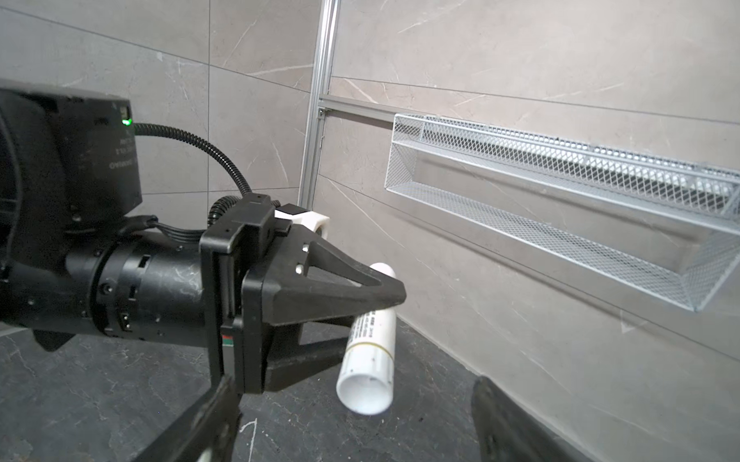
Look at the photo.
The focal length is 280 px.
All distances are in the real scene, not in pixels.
<question>How much distance lies between the point at (x=546, y=311) and the point at (x=460, y=246), point to point?</question>
<answer>18.1 cm</answer>
<question>How far away does the point at (x=312, y=141) sit from the point where this was shot?</question>
<answer>79.7 cm</answer>
<question>Give me the depth of the point at (x=658, y=384).</question>
<answer>42.6 cm</answer>
<question>Camera-wise, the point at (x=460, y=246) or the point at (x=546, y=311), which is closer?</question>
<answer>The point at (x=546, y=311)</answer>
<question>How far is the point at (x=413, y=212) from where the picture was taken?</question>
<answer>64.5 cm</answer>
<question>How far is the point at (x=642, y=415) from where the picture was taken?</question>
<answer>44.1 cm</answer>
<question>What's the distance from my viewpoint to the point at (x=597, y=80)?</question>
<answer>42.2 cm</answer>
